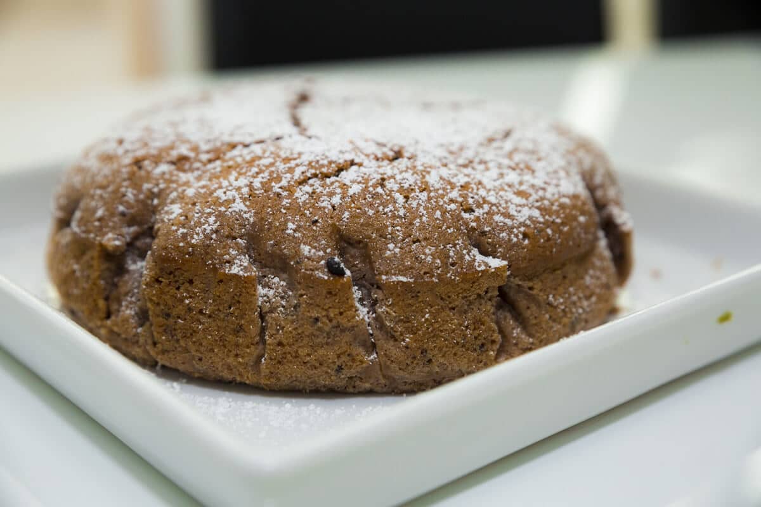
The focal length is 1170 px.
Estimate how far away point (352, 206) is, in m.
0.385
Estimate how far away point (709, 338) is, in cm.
38.5
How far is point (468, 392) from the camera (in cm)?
32.9
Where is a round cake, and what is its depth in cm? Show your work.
Location: (336, 236)
Endpoints: (53, 240), (628, 236)
Span in the image = √((628 - 53)² + (240 - 236)²) = 575 px
Physical span ≈ 19.5 cm
Distance = focal length × physical span / span in the image = 1170 × 19.5 / 575 = 39.7 cm
